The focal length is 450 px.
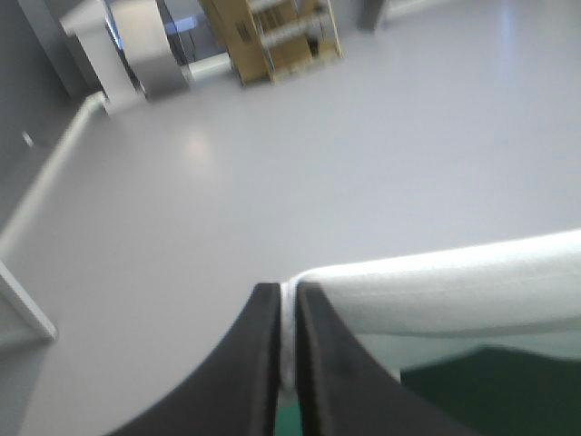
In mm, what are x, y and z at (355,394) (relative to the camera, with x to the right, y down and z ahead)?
(10, 30, 68)

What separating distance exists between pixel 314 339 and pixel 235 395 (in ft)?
0.074

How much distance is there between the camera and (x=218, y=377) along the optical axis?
74mm

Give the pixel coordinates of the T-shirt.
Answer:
[454, 292]

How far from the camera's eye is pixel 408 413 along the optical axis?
6.3cm

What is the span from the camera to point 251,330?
91mm

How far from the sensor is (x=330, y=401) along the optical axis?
67 millimetres

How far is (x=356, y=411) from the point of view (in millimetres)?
64

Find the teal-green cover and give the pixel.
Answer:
(480,391)

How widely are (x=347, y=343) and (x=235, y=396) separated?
0.089ft

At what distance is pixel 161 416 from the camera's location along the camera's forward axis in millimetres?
62

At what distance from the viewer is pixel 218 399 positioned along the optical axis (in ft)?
0.221

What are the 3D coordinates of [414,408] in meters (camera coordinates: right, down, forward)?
(0.018, 0.030, 0.065)

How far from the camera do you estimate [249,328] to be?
0.092m
